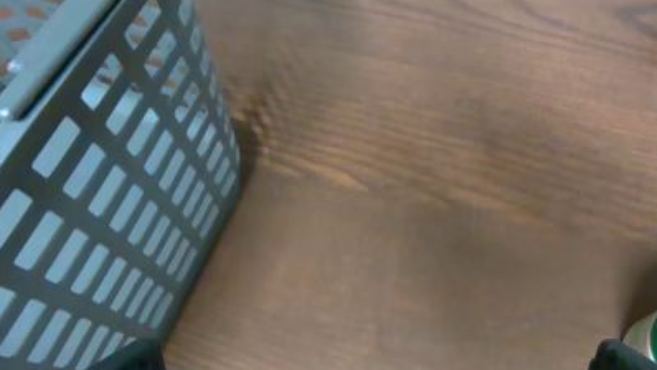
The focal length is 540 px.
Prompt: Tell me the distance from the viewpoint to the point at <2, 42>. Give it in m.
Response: 0.469 m

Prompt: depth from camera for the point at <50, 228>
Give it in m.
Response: 0.247 m

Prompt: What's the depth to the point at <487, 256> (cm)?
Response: 42.8 cm

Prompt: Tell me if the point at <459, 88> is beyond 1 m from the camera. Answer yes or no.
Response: no

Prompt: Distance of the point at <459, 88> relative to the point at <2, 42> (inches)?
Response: 15.8 in

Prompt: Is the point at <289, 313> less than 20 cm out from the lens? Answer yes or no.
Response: no

